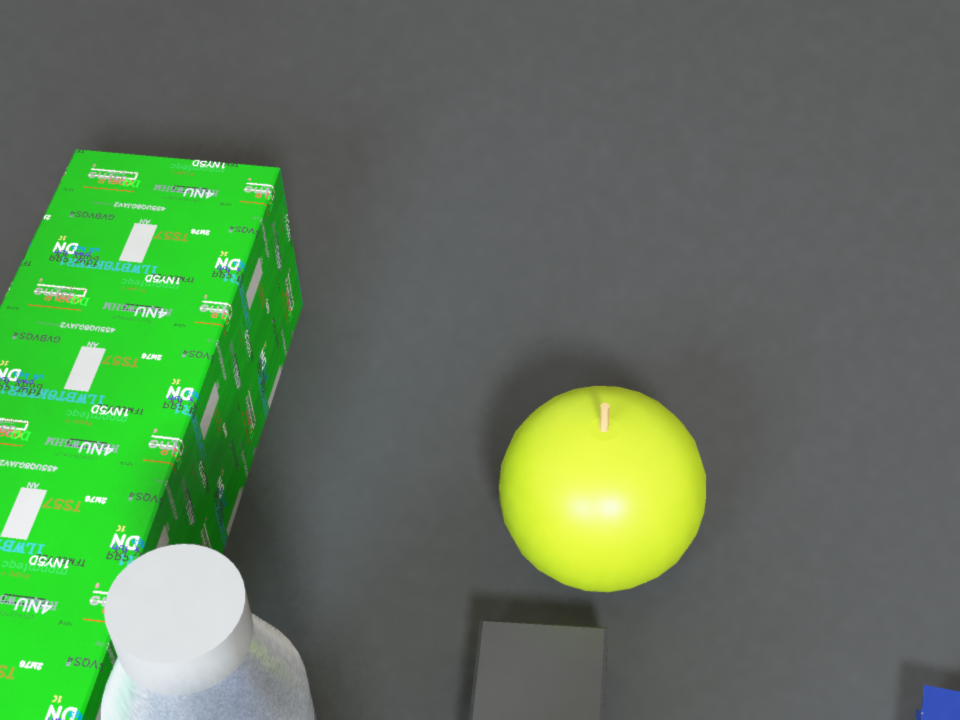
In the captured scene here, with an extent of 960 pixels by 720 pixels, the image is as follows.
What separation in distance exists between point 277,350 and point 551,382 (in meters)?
0.09

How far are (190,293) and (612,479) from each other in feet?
0.46

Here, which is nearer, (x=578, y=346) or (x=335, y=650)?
(x=335, y=650)

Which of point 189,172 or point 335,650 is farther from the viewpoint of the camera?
point 189,172

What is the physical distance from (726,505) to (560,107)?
0.20 meters

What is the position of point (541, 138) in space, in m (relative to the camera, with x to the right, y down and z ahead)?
(0.024, -0.085, 0.652)

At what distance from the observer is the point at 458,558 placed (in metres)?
0.53

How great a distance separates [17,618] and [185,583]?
9.5cm

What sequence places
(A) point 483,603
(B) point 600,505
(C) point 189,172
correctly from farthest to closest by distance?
1. (C) point 189,172
2. (A) point 483,603
3. (B) point 600,505

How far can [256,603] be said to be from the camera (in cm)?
51.7

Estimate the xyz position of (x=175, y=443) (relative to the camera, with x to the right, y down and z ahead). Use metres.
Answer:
(-0.085, 0.023, 0.474)

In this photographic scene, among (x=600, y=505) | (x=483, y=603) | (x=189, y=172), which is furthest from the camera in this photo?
(x=189, y=172)

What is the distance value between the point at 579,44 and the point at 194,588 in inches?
15.19

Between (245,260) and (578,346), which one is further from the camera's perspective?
(578,346)

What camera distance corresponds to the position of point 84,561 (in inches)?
17.67

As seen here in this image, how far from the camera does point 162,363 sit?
494mm

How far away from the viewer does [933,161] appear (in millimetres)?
636

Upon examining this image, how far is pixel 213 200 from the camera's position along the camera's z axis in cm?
53.9

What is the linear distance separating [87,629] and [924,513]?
260mm

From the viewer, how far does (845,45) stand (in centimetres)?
68.3

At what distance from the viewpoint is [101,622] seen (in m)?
0.44

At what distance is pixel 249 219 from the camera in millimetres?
532

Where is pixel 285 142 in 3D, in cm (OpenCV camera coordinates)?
(-7.5, -8.4, 65.6)
